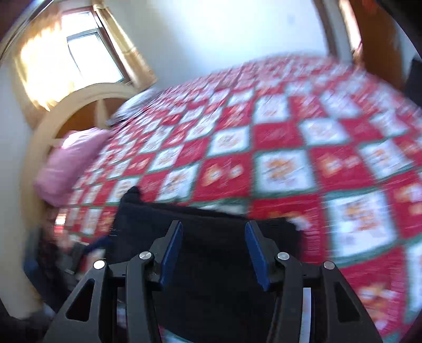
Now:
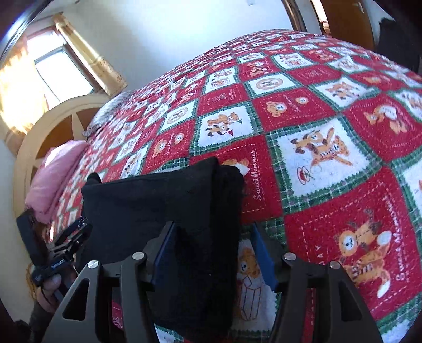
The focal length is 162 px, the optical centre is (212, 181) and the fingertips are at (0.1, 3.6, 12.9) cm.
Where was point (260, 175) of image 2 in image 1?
[318, 234]
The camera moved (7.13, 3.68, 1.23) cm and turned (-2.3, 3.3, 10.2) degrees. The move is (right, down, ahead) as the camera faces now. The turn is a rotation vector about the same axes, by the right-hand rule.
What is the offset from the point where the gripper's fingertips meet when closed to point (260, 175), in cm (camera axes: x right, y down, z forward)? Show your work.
In image 1: (318, 234)
Lens distortion: too large to triangulate
Estimated depth ≈ 14.1 cm
Right of the camera = (x - centre x) * depth / focal length = (260 - 212) * 14.1 / 162 = 4.2 cm
Down from the camera = (y - centre y) * depth / focal length = (175 - 181) * 14.1 / 162 = -0.5 cm
From the fingertips = (right, down, depth) - fingertips = (4.2, -0.5, 14.1) - (0.1, 3.6, 12.9) = (4.1, -4.1, 1.2) cm
Between the fingers? no
